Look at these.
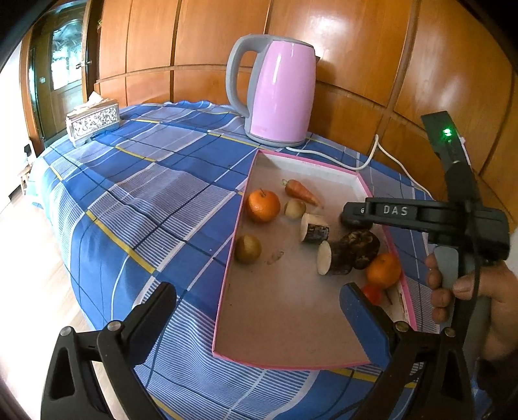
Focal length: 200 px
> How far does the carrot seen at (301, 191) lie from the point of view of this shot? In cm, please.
27 centimeters.
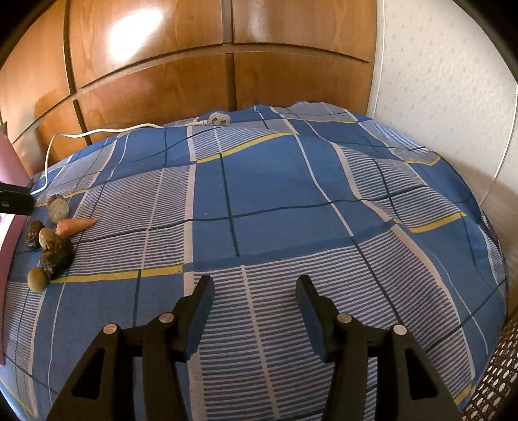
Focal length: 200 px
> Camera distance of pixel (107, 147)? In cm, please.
30 centimeters.
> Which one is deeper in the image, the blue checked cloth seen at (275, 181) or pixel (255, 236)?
The blue checked cloth seen at (275, 181).
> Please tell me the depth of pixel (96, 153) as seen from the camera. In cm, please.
29 centimeters.
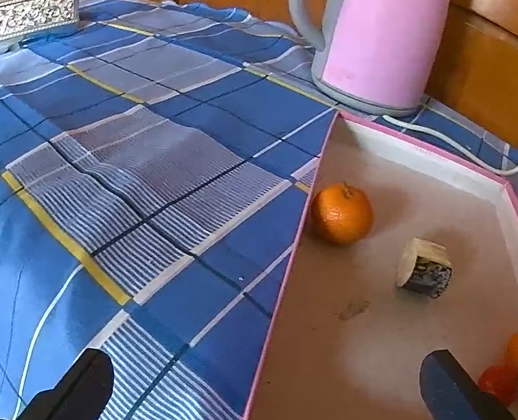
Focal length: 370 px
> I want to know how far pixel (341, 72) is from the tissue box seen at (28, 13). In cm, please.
47 centimeters.
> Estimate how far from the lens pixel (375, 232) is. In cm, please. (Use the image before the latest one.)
15 centimeters.
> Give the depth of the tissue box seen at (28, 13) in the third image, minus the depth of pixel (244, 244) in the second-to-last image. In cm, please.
28 centimeters.
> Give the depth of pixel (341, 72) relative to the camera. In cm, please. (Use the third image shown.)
39 centimeters.
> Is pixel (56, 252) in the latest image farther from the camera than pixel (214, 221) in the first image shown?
No.
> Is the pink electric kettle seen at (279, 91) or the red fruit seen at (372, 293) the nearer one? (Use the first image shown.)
The red fruit.
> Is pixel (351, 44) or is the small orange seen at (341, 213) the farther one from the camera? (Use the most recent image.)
Pixel (351, 44).
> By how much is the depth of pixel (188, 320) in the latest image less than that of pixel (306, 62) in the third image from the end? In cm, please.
10 centimeters.
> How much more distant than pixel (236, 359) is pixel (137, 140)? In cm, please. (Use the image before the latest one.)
19 centimeters.
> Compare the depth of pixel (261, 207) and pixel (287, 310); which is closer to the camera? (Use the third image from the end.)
Pixel (287, 310).
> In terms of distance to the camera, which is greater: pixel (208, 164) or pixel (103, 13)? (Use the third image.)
Pixel (103, 13).
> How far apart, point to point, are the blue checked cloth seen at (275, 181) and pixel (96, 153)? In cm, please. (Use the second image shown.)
37 centimeters.
